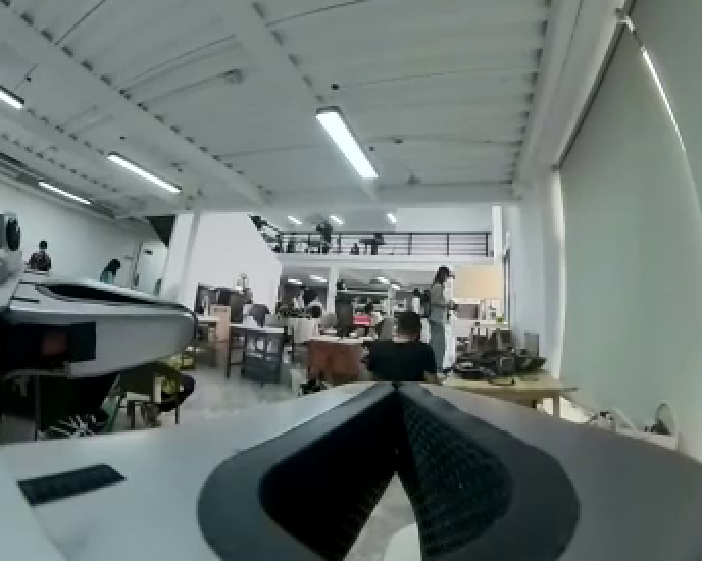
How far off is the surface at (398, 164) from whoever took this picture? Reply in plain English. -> The surface at (398, 164) sits 3.29 m from the camera.
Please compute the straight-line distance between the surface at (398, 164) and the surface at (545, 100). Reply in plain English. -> The surface at (398, 164) and the surface at (545, 100) are 1.83 m apart.
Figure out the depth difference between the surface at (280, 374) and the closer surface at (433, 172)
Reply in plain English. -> The front-to-back separation from the surface at (433, 172) back to the surface at (280, 374) is 1.07 m.
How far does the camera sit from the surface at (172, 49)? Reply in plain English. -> The estimated depth of the surface at (172, 49) from the camera is 1.81 m.
